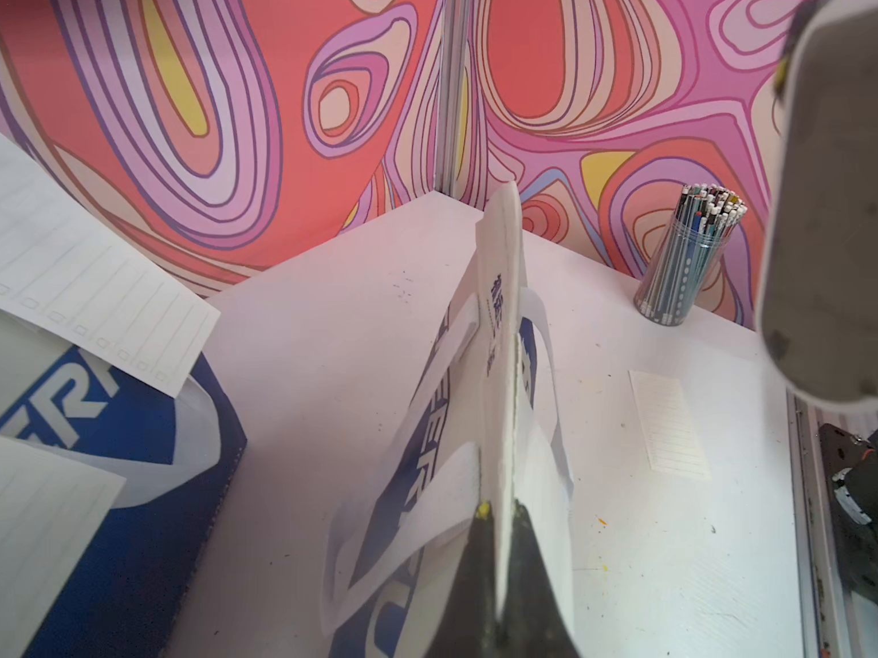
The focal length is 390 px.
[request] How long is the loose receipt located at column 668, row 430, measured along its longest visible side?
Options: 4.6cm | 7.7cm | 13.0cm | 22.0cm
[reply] 13.0cm
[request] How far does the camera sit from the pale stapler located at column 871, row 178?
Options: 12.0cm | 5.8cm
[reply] 5.8cm
